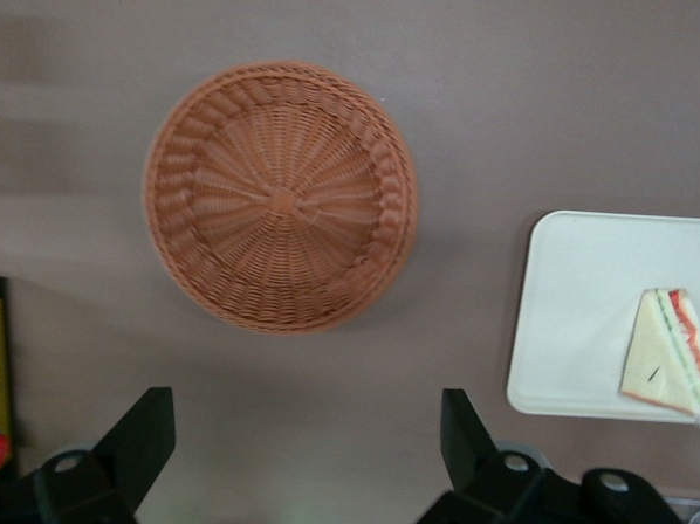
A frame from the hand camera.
Q: Does reaching the basket near (281, 197) mean moving the hand left or right? Reply in plain English.
A: That's left.
Q: Along the gripper's forward direction, how far do the fingertips have left to the basket near (281, 197)? Reply in plain English.
A: Roughly 369 millimetres ahead of the tips.
Q: on the wrist cam picture how far up or down is the basket near (281, 197) from where the fingers aim
Reply in plain English.
A: Estimate: 52 millimetres up.
